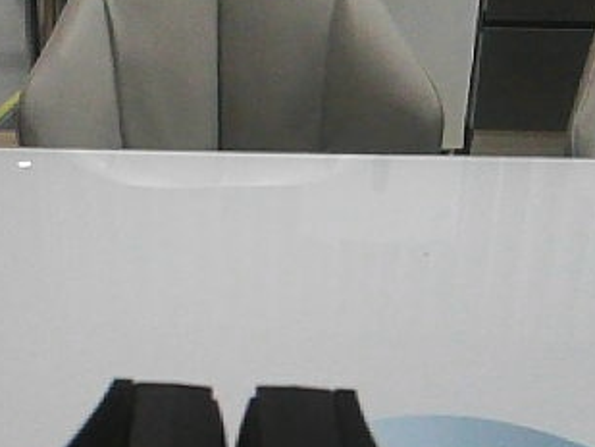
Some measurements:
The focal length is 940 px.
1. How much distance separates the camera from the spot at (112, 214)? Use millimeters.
732
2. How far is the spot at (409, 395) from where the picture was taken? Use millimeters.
497
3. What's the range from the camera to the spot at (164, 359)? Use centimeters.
52.0
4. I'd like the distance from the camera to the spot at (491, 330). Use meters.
0.573
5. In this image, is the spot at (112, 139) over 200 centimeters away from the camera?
no
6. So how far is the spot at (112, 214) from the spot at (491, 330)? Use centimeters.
31.3
